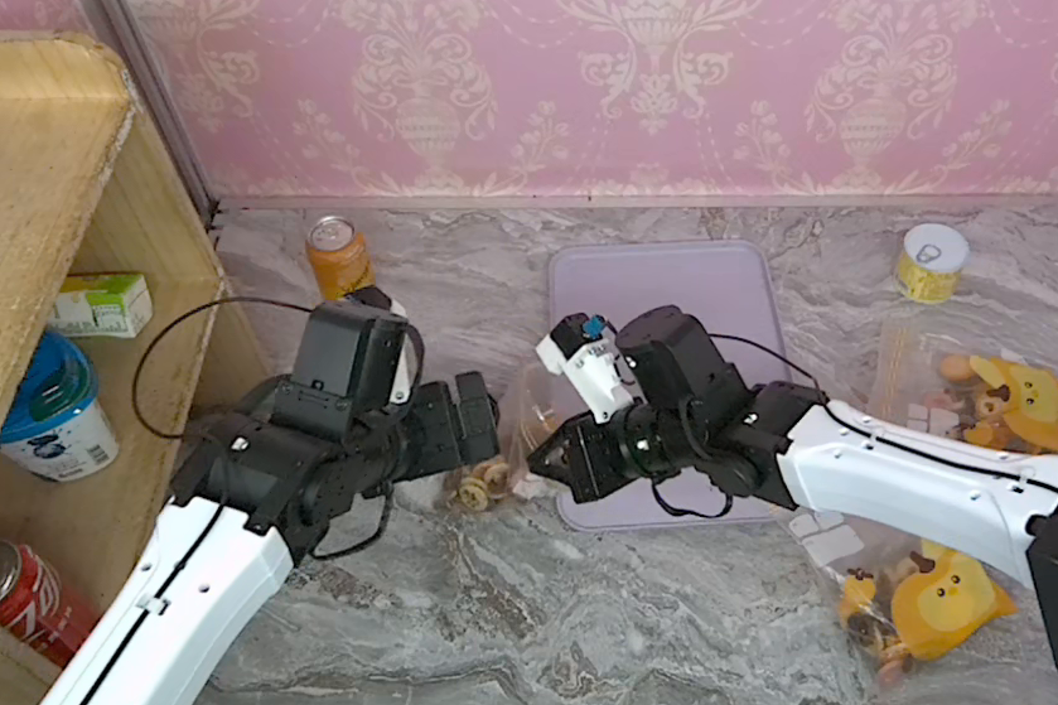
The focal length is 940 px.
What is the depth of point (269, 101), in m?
1.145
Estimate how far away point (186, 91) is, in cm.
113.8
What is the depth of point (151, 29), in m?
1.066
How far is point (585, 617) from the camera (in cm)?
89.3
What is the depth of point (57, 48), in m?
0.673
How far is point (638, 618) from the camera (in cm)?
88.9
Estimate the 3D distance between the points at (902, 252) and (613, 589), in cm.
52.6
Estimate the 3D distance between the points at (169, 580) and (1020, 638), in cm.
75.5
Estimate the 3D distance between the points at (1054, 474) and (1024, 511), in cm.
2.9
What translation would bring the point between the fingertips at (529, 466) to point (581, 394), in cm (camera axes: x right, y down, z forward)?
4.8, -7.1, -6.4
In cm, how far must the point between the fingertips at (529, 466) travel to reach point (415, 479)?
16.3
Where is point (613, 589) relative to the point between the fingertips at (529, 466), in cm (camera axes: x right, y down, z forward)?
7.6, 13.4, 7.5
